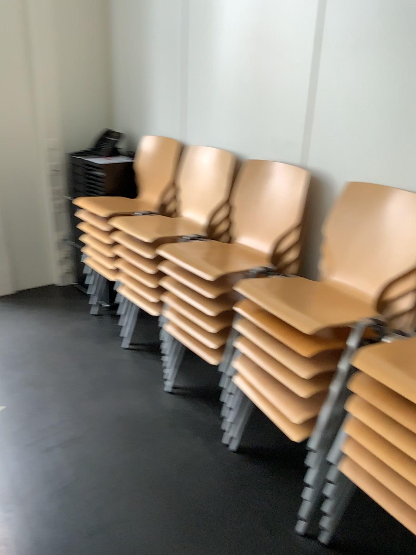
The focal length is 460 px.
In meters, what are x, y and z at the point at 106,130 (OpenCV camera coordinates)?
(-0.78, -1.09, 3.56)

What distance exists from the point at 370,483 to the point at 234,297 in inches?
32.5

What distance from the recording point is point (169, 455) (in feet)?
6.79

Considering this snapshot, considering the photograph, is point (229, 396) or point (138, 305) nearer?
point (229, 396)

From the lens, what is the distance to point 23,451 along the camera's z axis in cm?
206

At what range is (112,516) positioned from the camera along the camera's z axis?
177 centimetres

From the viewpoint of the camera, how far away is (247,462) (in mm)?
2062

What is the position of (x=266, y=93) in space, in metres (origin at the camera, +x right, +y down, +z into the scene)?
(0.29, -0.86, 2.22)

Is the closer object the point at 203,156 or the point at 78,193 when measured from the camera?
the point at 203,156

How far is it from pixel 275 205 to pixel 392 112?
618 millimetres

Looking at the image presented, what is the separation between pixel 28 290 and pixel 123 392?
5.15 ft

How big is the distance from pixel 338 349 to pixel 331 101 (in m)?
1.02

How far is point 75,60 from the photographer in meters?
3.26

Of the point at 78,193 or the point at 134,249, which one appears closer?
the point at 134,249

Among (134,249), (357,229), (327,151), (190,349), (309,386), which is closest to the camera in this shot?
(309,386)

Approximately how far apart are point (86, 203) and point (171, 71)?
0.95 metres

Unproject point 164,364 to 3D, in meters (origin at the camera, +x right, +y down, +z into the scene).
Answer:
(-0.23, 0.50, 2.47)

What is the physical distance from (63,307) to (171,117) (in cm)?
156

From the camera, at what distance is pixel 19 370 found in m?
2.62

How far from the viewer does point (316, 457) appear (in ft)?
5.39

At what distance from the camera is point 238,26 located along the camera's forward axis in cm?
218

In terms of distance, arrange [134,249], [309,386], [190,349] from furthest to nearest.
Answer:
[134,249] > [190,349] > [309,386]

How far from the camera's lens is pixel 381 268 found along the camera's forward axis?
67.3 inches
